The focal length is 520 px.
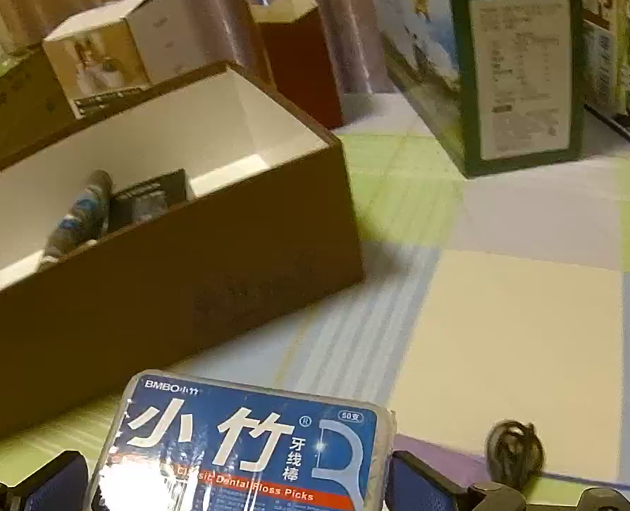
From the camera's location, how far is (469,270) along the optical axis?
38.7 centimetres

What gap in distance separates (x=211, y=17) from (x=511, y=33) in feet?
4.309

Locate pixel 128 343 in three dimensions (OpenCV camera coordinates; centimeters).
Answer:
(-12.6, 5.9, 33.9)

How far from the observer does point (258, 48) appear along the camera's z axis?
1.736ft

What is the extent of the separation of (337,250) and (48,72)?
1.299 metres

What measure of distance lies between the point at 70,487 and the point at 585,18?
60.6 centimetres

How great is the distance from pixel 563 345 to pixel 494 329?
1.96 inches

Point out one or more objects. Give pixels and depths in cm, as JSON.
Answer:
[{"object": "floss box", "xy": [246, 471], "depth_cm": 12.0}]

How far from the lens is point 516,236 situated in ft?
1.335

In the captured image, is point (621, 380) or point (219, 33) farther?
point (219, 33)

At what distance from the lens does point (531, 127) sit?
1.461ft

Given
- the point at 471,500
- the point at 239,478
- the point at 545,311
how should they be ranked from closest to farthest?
1. the point at 471,500
2. the point at 239,478
3. the point at 545,311

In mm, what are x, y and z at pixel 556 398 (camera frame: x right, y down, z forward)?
(151, 81, 292)

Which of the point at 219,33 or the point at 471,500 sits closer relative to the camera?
the point at 471,500

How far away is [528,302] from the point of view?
1.161ft

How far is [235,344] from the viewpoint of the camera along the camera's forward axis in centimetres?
37.3

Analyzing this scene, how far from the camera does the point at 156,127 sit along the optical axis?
512 millimetres

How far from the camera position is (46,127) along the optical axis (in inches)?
50.34
